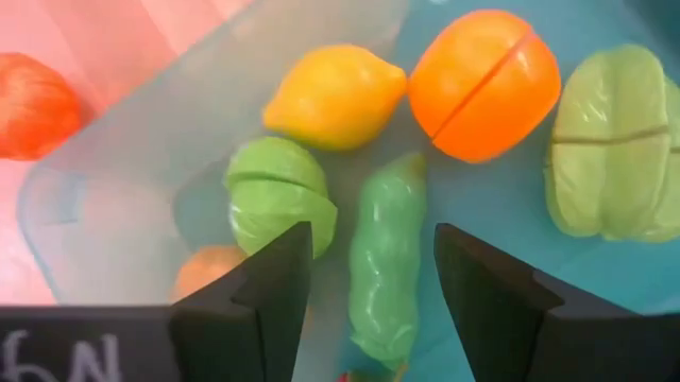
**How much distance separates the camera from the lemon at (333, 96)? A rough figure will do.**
About 135 mm from the camera.

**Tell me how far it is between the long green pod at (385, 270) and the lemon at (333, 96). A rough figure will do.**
It comes to 71 mm.

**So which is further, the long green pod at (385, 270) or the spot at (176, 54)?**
I think the spot at (176, 54).

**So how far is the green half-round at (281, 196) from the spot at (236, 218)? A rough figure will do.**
Just about 19 mm.

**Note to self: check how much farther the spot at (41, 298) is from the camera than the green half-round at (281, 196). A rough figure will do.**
Approximately 57 mm.

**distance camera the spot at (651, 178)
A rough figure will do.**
113 mm, roughly.

